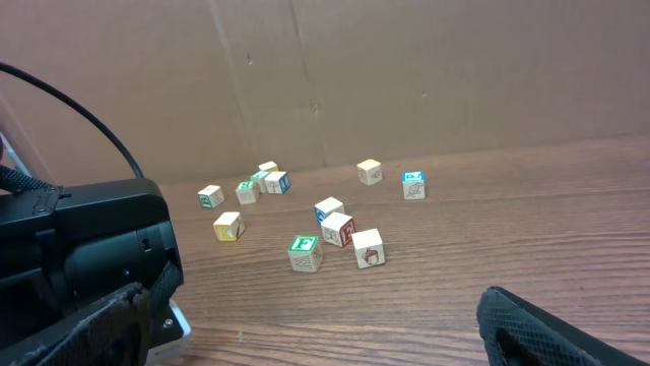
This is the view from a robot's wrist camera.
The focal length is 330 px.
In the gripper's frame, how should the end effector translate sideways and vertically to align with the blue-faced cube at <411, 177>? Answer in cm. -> Right 12.8 centimeters, down 12.2 centimeters.
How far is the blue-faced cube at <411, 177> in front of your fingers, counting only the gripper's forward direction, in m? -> Approx. 0.368 meters.
